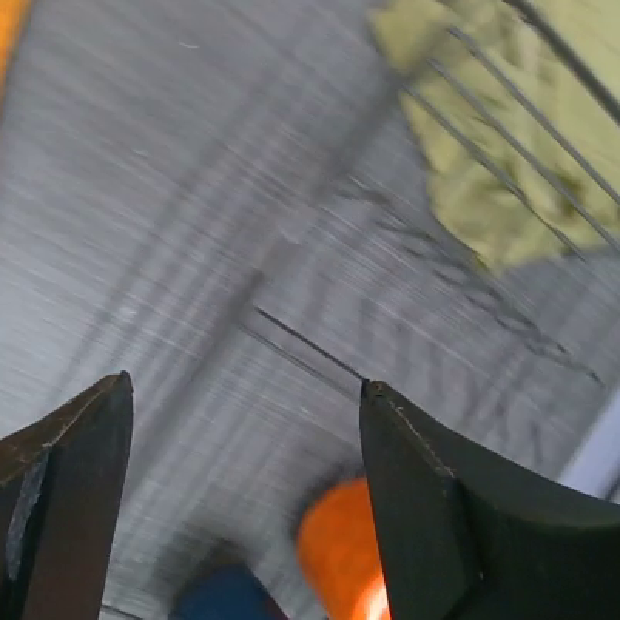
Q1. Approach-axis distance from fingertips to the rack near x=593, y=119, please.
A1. Around 25.6 cm forward.

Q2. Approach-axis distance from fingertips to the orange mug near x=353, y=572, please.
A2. Around 2.3 cm forward.

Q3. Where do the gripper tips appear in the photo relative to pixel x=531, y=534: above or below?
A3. The gripper tips appear above pixel x=531, y=534 in the photo.

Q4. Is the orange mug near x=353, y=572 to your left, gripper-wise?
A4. no

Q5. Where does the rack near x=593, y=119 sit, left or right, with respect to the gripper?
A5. Right, no doubt.

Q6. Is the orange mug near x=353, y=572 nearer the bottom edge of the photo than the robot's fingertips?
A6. Yes.

